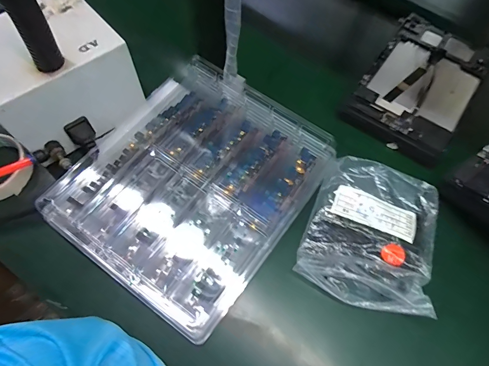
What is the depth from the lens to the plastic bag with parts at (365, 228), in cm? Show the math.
Opposite edges: (367, 159), (367, 309)
Real size across the view ~ 17.2 cm
Apparent size = 309 - 159 = 150 px
Focal length ~ 300 px
Distance = focal length * real size / apparent size = 300 * 17.2 / 150 = 34.4 cm
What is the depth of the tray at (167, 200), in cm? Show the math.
Opposite edges: (270, 97), (119, 284)
Real size across the view ~ 27.5 cm
Apparent size = sqrt((270 - 119)**2 + (284 - 97)**2) = 240 px
Distance = focal length * real size / apparent size = 300 * 27.5 / 240 = 34.4 cm
